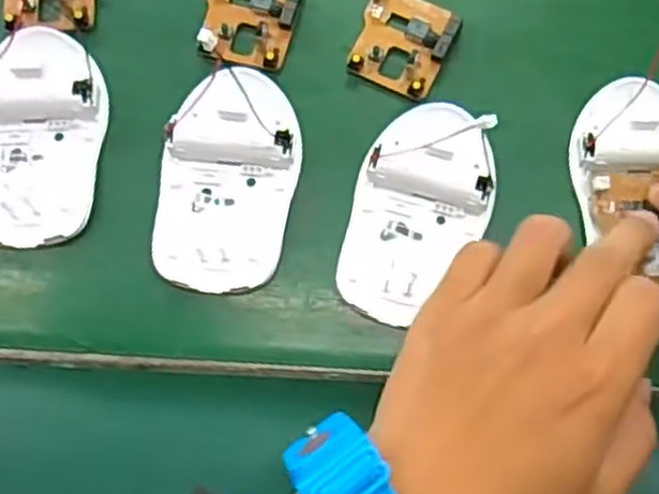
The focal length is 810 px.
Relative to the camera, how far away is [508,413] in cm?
26.2

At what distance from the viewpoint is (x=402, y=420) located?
0.897ft

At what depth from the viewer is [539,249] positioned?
28.4 cm

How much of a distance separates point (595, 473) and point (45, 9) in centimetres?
31.4

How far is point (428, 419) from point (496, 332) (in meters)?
0.04

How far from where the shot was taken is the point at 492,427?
261mm

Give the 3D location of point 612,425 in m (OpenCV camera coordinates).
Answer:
(0.094, 0.059, 0.267)

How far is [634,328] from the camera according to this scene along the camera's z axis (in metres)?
0.27

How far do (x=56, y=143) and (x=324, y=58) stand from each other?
126 millimetres

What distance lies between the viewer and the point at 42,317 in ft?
1.15

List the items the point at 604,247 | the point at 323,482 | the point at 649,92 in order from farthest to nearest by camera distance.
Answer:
1. the point at 649,92
2. the point at 604,247
3. the point at 323,482

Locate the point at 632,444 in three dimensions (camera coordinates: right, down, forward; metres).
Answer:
(0.108, 0.070, 0.285)

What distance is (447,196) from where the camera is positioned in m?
0.34

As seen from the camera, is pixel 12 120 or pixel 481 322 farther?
pixel 12 120

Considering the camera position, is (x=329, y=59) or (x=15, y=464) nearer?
(x=15, y=464)

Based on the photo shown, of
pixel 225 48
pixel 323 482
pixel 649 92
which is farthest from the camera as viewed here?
pixel 225 48

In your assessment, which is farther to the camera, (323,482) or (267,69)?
(267,69)

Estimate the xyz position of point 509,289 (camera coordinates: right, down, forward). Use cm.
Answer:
(6.3, 1.5, 27.9)

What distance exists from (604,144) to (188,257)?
18.7 centimetres

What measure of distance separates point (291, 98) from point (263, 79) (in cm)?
1.7

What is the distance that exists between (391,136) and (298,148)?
42 millimetres

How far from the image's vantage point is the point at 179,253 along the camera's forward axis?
346 millimetres

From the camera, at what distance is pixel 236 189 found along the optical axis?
0.35 m
